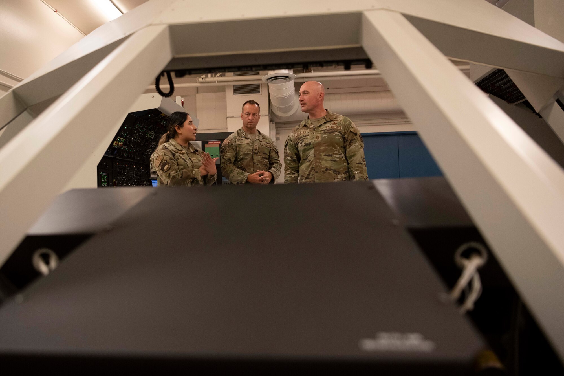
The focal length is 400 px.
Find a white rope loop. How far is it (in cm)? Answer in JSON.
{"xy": [468, 274], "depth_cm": 90.6}
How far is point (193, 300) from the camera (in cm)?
86.5
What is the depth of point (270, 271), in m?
0.91
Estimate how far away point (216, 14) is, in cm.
130.0
